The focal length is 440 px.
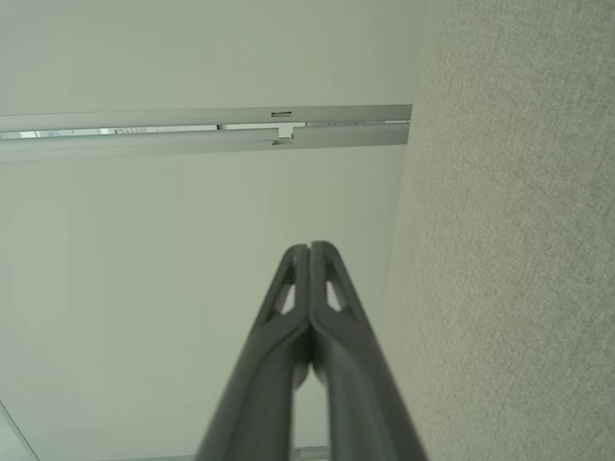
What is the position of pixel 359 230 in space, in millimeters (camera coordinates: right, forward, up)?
(104, 867, 1)

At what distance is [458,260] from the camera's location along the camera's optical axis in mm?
302

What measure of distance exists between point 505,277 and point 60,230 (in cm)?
77.2

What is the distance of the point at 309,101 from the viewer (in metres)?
0.741

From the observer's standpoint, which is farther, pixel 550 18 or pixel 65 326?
pixel 65 326

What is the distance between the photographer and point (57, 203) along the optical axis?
0.756 metres

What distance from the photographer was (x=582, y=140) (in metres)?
0.182

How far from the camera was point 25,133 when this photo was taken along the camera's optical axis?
2.308 ft

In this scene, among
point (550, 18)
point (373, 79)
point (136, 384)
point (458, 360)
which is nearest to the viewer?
point (550, 18)

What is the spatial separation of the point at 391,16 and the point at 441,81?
0.402 metres

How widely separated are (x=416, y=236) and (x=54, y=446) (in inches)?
45.85

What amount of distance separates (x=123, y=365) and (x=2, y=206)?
0.424 m

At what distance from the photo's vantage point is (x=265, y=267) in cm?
88.4

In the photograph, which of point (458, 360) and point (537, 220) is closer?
point (537, 220)

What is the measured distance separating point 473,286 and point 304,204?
55.9cm

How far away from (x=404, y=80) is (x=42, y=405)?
1.063 m

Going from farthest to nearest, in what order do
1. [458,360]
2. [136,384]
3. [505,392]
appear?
1. [136,384]
2. [458,360]
3. [505,392]

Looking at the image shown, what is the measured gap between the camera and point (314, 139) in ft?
2.484

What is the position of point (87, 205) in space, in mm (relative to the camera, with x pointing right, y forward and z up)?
(-385, 765, 44)

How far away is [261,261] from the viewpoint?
875 millimetres

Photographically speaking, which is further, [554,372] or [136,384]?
[136,384]

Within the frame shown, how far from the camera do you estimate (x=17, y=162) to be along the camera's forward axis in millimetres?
714

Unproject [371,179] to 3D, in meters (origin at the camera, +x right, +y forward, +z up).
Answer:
(0.120, 0.810, 0.094)
